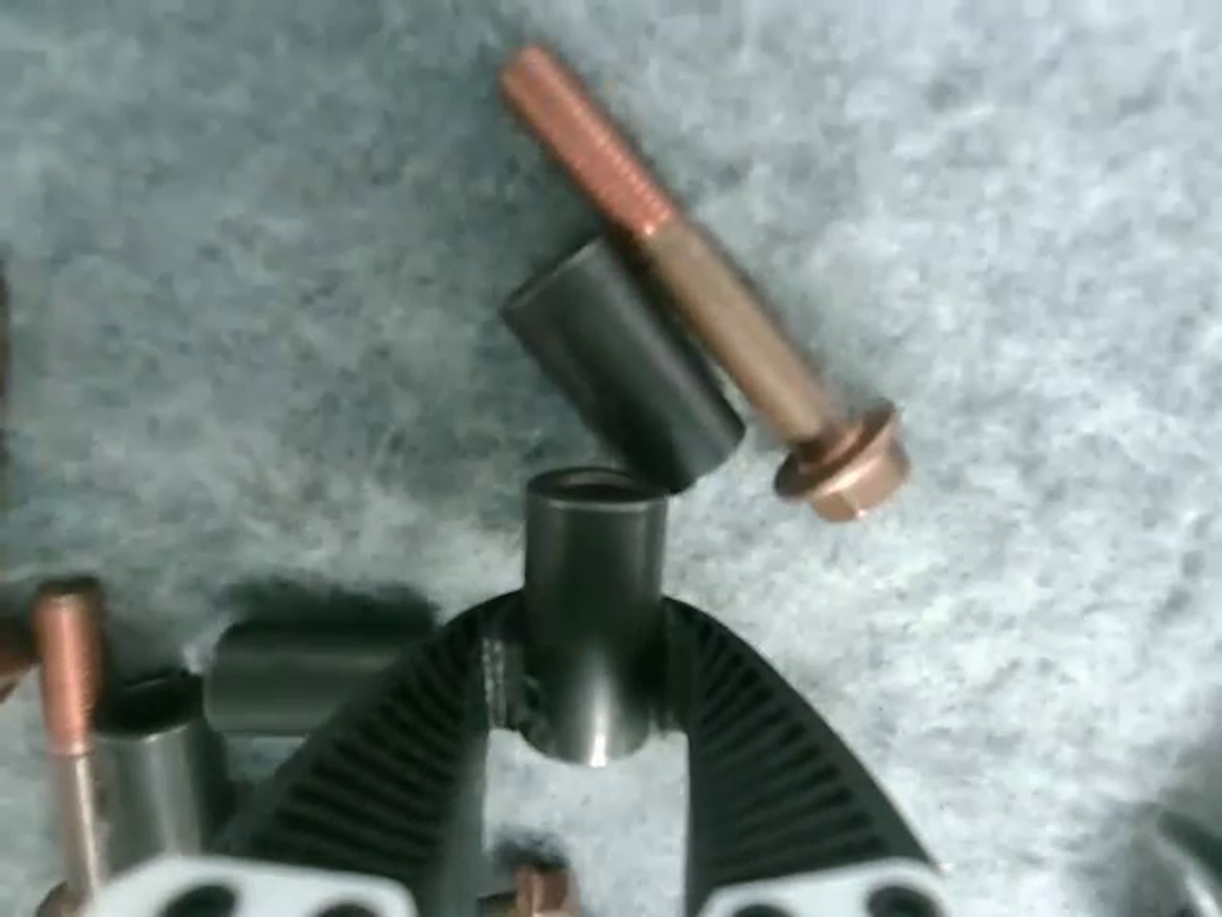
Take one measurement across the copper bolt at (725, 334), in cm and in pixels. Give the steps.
Actual size: about 6.4 cm
Opposite edges: (553, 155), (884, 499)
Apparent size = sqrt((884 - 553)^2 + (499 - 155)^2) = 477 px
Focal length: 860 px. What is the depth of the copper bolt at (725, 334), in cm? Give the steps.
Distance = focal length * actual size / apparent size = 860 * 6.4 / 477 = 11.5 cm
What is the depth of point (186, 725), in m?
0.139
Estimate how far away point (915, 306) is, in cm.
12.2
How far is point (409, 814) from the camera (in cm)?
8.5
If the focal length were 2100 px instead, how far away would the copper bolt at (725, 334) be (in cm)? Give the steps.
Distance = focal length * actual size / apparent size = 2100 * 6.4 / 477 = 28.2 cm
